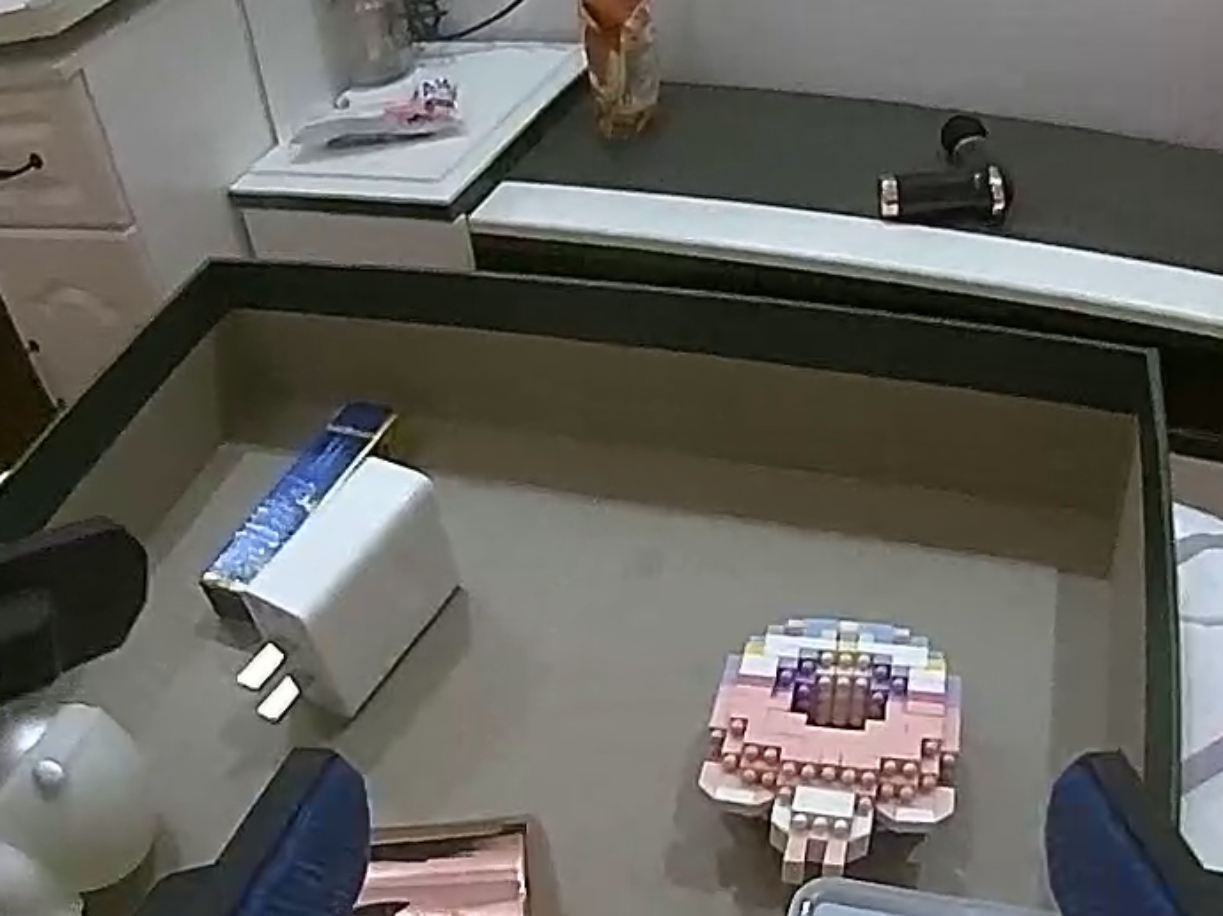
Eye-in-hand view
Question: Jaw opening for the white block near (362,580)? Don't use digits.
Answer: five centimetres

